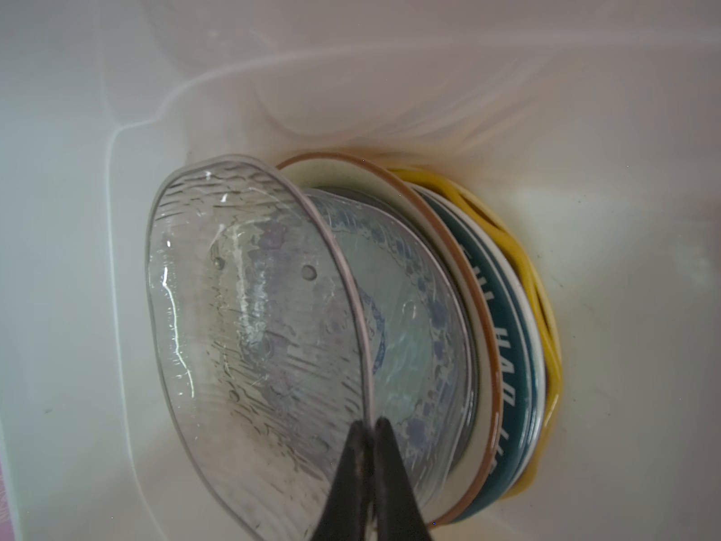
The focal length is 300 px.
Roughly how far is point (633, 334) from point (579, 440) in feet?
0.194

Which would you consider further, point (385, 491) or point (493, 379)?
point (493, 379)

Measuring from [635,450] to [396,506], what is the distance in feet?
0.498

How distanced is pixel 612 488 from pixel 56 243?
0.965ft

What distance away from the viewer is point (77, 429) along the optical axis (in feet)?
0.570

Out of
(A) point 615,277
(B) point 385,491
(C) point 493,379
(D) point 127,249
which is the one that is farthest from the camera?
(D) point 127,249

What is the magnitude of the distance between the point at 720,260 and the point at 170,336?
10.03 inches

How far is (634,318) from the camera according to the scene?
0.447 ft

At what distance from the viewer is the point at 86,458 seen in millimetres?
178

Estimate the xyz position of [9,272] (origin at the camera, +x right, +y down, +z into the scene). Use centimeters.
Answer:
(-15.8, 0.0, 14.1)

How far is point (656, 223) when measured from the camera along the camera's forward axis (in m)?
0.127

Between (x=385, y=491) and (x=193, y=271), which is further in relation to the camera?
(x=193, y=271)

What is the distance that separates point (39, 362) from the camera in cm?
15.7

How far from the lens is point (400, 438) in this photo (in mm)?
145

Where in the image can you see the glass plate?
(251,337)

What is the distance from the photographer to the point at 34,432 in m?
0.161

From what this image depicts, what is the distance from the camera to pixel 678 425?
0.133 metres

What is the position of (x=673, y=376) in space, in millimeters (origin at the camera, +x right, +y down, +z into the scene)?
(138, 44, 131)
